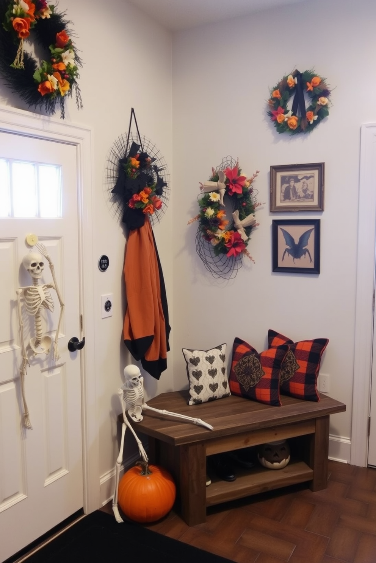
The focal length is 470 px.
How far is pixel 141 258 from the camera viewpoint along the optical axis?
8.88 feet

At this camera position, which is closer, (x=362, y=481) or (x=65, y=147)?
(x=65, y=147)

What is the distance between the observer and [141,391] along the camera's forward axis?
254 cm

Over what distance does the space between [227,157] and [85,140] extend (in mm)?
1056

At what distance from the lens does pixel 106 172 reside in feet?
8.31

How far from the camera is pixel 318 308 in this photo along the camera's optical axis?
2.92 m

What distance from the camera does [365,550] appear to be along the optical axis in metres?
2.18

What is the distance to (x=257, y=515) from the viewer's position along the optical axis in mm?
2465

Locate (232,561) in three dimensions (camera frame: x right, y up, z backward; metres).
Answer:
(0.20, -1.26, -2.13)

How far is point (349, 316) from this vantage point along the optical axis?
112 inches

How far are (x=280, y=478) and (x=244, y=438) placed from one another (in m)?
0.35

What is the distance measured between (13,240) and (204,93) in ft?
5.63

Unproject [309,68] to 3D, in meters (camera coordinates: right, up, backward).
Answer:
(0.72, 1.26, -2.79)

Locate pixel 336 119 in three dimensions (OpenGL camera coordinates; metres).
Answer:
(0.87, 0.95, -2.77)

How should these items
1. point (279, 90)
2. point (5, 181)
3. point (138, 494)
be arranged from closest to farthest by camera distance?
point (5, 181)
point (138, 494)
point (279, 90)

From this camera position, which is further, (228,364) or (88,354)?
(228,364)

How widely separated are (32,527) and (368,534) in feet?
5.26

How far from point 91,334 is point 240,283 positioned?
1089 millimetres

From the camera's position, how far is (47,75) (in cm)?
193

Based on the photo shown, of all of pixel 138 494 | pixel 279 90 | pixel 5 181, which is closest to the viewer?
pixel 5 181

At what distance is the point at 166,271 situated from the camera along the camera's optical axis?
3.24 meters

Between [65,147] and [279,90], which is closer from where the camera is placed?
[65,147]

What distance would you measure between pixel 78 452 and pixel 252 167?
1971mm
